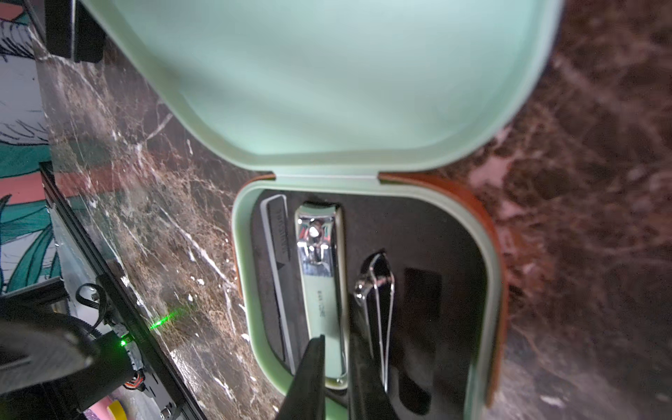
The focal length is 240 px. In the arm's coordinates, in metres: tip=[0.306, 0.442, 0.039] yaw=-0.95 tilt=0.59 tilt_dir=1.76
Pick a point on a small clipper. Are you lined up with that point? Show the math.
Small clipper: pixel (374, 286)
Spot straight below the gripper: (341, 340)
Offset right in the image ≈ 0.013 m
Offset up in the image ≈ 0.027 m
Image right, in the arm's axes = (cos(yaw), sin(yaw)) = (cos(-0.95), sin(-0.95)) = (0.582, -0.813)
Image up, in the arm's axes = (-sin(yaw), cos(yaw)) = (0.813, 0.582)
Move = offset right × image right + offset up × image up = 0.013 × (0.582, -0.813) + 0.027 × (0.813, 0.582) = (0.030, 0.005) m
Target = tip + move = (0.306, 0.442) + (0.030, 0.005) = (0.336, 0.447) m
Length of the move = √(0.030² + 0.005²) = 0.030 m
Lined up (within 0.02 m)? 0.030 ≥ 0.02, so no
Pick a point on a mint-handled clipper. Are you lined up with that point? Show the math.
Mint-handled clipper: pixel (318, 219)
Spot straight below the gripper: (341, 340)
Offset right in the image ≈ -0.008 m
Offset up in the image ≈ 0.050 m
Image right, in the arm's axes = (cos(yaw), sin(yaw)) = (cos(-0.95), sin(-0.95)) = (0.582, -0.813)
Image up, in the arm's axes = (-sin(yaw), cos(yaw)) = (0.813, 0.582)
Move = offset right × image right + offset up × image up = -0.008 × (0.582, -0.813) + 0.050 × (0.813, 0.582) = (0.036, 0.036) m
Target = tip + move = (0.306, 0.442) + (0.036, 0.036) = (0.342, 0.478) m
Length of the move = √(0.036² + 0.036²) = 0.051 m
Lined up (within 0.02 m)? 0.051 ≥ 0.02, so no
